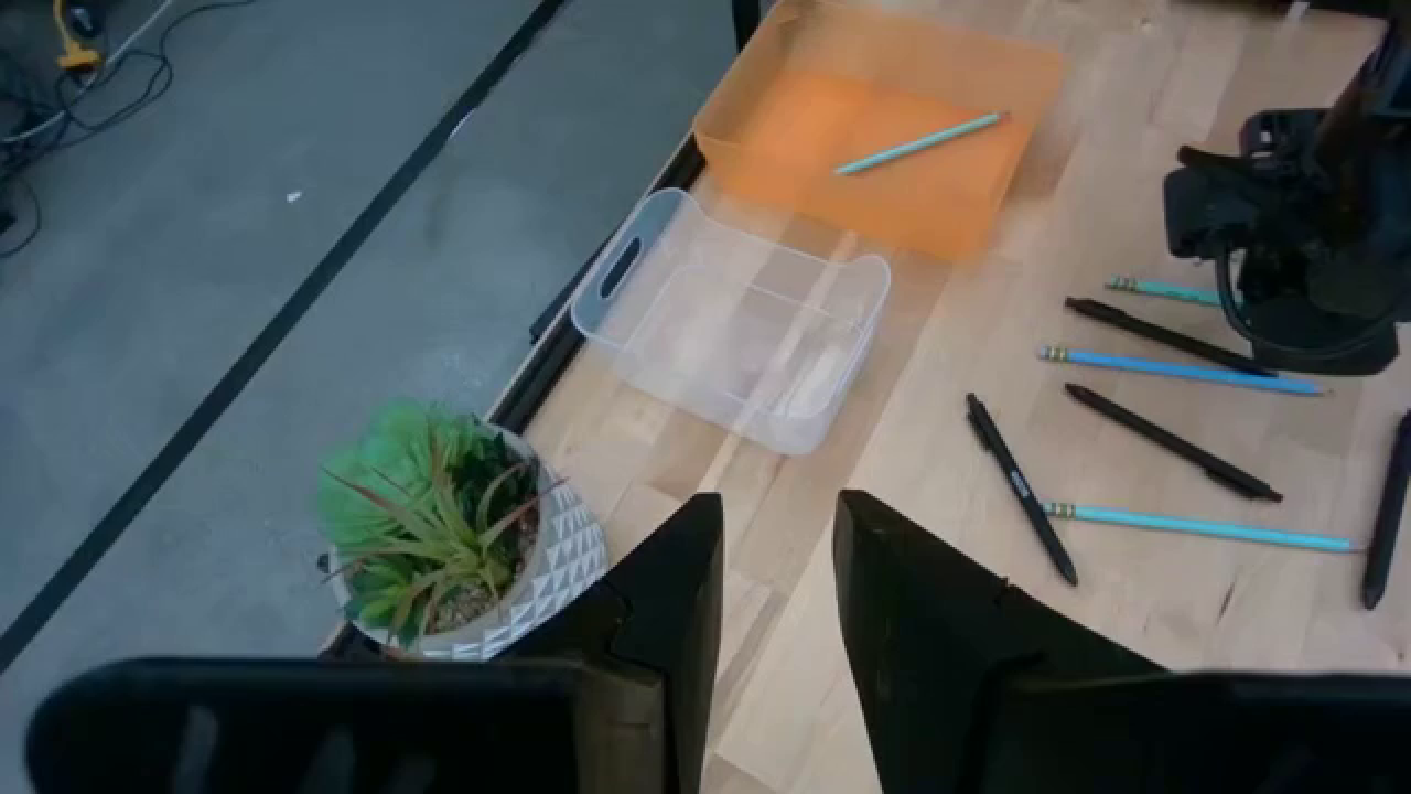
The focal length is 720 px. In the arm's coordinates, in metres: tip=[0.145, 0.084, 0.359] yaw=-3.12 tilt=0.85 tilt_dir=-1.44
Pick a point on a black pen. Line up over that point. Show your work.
Black pen: pixel (977, 415)
Where the gripper would land: (809, 724)
Offset right in the image: about 0.132 m
Offset up in the image: about 0.197 m
Image right, in the arm's axes = (cos(yaw), sin(yaw)) = (cos(-3.12), sin(-3.12)) = (-1.000, -0.022)
Image up, in the arm's axes = (-sin(yaw), cos(yaw)) = (0.022, -1.000)
Move = offset right * image right + offset up * image up = 0.132 * (-1.000, -0.022) + 0.197 * (0.022, -1.000) = (-0.128, -0.200) m
Target = tip + move = (0.145, 0.084) + (-0.128, -0.200) = (0.017, -0.116) m
Length of the move = sqrt((-0.128)^2 + (-0.200)^2) = 0.237 m
Already lined up (within 0.02 m)? 0.237 >= 0.02, so no
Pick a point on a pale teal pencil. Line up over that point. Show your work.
Pale teal pencil: pixel (1065, 510)
Where the gripper would land: (809, 724)
Offset right in the image: about 0.178 m
Offset up in the image: about 0.126 m
Image right, in the arm's axes = (cos(yaw), sin(yaw)) = (cos(-3.12), sin(-3.12)) = (-1.000, -0.022)
Image up, in the arm's axes = (-sin(yaw), cos(yaw)) = (0.022, -1.000)
Move = offset right * image right + offset up * image up = 0.178 * (-1.000, -0.022) + 0.126 * (0.022, -1.000) = (-0.175, -0.130) m
Target = tip + move = (0.145, 0.084) + (-0.175, -0.130) = (-0.030, -0.046) m
Length of the move = sqrt((-0.175)^2 + (-0.130)^2) = 0.218 m
Already lined up (within 0.02 m)? 0.218 >= 0.02, so no
